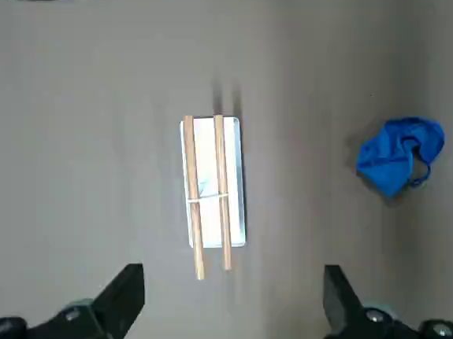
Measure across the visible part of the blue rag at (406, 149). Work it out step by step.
Actual size ≈ 14.9 cm
Endpoints: (373, 182), (434, 122)
Apparent size = √((434 − 373)² + (182 − 122)²) = 86 px
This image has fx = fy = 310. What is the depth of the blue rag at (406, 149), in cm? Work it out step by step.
Distance from the camera = focal length × actual size / apparent size = 310 × 14.9 / 86 = 53.7 cm
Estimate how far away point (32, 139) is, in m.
0.560
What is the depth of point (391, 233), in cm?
58.5
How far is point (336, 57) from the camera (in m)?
0.543
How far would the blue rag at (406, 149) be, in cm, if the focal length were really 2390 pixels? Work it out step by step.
Distance from the camera = focal length × actual size / apparent size = 2390 × 14.9 / 86 = 414.1 cm
